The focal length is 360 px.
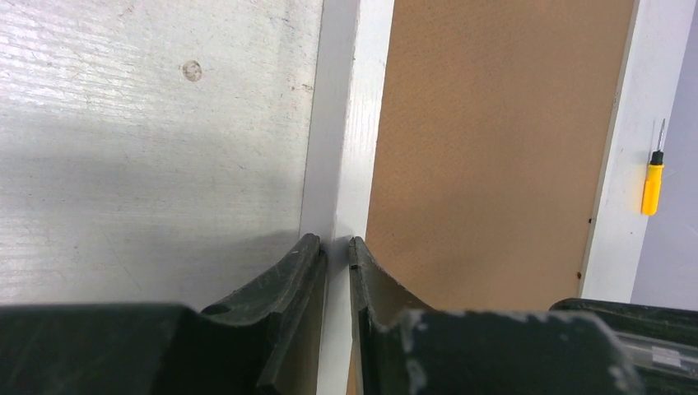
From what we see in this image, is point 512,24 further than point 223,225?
Yes

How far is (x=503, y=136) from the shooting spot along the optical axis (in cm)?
23.1

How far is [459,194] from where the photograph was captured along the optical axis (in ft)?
0.691

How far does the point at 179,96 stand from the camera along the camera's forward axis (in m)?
0.124

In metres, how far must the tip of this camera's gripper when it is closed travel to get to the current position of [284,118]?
0.056

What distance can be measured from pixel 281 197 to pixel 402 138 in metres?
0.066

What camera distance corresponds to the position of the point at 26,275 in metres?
0.106

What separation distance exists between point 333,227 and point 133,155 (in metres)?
0.076

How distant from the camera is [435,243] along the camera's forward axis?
20.5 cm

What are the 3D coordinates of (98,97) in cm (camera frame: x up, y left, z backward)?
(3.2, 7.7, -10.9)

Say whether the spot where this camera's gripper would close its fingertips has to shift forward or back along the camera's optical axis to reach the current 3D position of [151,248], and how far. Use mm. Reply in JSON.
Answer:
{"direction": "back", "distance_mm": 24}

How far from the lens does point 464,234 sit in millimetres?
220

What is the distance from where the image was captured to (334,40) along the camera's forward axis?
14.7cm

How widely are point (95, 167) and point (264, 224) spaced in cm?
6.3

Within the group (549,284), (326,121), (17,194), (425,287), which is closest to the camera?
(17,194)

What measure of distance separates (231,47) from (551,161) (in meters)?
0.259

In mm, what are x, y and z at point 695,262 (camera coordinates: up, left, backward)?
(-99, -573, -580)

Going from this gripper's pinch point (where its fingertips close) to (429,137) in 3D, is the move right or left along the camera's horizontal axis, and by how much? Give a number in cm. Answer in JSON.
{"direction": "right", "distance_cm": 4.8}

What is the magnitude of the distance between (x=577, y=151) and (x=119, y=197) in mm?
345

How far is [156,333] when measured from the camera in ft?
0.107

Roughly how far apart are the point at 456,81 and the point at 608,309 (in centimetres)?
12.9

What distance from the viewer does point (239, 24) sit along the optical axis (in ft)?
0.433

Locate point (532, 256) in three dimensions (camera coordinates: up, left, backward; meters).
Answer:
(-0.045, -0.153, -0.291)

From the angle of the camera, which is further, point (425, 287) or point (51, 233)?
point (425, 287)

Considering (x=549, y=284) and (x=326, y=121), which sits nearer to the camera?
(x=326, y=121)

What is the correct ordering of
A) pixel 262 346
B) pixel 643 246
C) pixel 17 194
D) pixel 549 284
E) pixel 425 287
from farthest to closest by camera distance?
pixel 643 246 → pixel 549 284 → pixel 425 287 → pixel 17 194 → pixel 262 346

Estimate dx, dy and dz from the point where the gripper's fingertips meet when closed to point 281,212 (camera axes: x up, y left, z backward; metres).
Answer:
(0.012, 0.023, -0.007)
